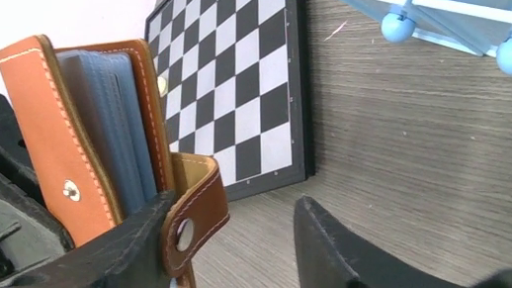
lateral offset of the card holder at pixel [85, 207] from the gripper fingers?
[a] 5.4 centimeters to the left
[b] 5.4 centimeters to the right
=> [a]
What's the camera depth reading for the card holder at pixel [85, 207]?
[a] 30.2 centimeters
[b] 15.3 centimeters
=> [b]
